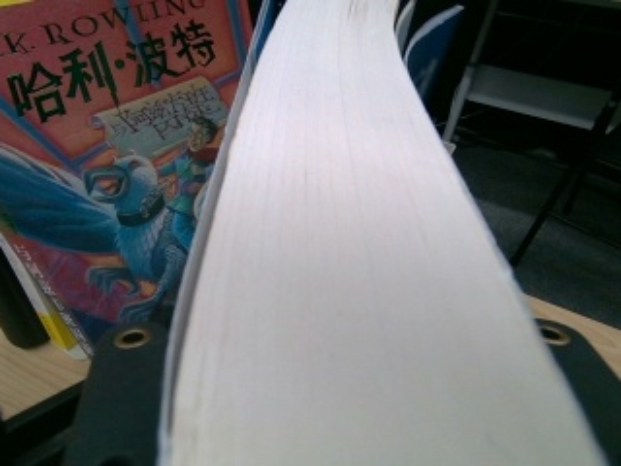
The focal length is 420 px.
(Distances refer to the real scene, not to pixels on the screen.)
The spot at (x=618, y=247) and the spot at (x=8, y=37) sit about 1.7 m from each other.
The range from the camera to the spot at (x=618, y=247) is 1.4 m.
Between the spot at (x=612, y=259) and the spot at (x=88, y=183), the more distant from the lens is the spot at (x=612, y=259).
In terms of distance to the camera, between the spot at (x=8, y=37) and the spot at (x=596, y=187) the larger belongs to the spot at (x=596, y=187).
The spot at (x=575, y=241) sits 1.5 m from the camera.
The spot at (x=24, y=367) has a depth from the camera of 0.3 m.
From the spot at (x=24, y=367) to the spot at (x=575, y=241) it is 1.6 m.
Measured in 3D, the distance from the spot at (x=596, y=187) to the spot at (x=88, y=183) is 2.0 m.
